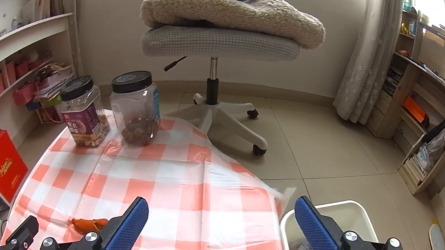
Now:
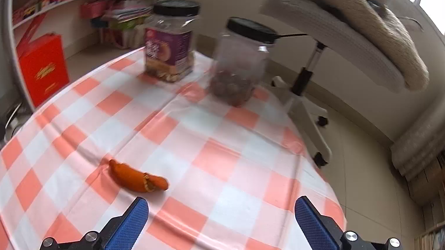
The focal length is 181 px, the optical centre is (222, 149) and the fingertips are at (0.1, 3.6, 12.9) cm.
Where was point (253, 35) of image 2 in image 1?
[131, 88]
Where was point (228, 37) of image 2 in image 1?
[116, 97]
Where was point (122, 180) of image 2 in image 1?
[82, 230]
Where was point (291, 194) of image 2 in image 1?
[202, 196]
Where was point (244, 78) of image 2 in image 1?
[147, 119]
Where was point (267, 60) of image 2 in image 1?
[151, 99]
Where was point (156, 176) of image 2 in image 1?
[100, 219]
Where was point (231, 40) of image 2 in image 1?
[119, 99]
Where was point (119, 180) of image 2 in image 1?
[81, 231]
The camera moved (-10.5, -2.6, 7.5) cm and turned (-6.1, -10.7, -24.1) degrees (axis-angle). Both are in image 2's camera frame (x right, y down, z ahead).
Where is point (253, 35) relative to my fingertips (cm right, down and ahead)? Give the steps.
In image 1: (131, 88)
Lens distortion: too large to triangulate
Depth by eye ≈ 24.9 cm
Right of the camera ≈ 4.9 cm
Down from the camera ≈ -18.5 cm
From the fingertips = (right, down, depth) − fingertips = (4.9, -18.5, 24.9) − (0.1, 3.6, 12.9) = (4.8, -22.1, 12.0) cm
Is that point where the fingertips would close? no
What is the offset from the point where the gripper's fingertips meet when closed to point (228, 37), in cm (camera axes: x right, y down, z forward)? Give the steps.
In image 1: (116, 97)
Lens distortion: too large to triangulate
Depth by eye ≈ 26.5 cm
Right of the camera ≈ 1.0 cm
Down from the camera ≈ -19.1 cm
From the fingertips = (right, down, depth) − fingertips = (1.0, -19.1, 26.5) − (0.1, 3.6, 12.9) = (0.9, -22.7, 13.6) cm
Is that point where the fingertips would close? no
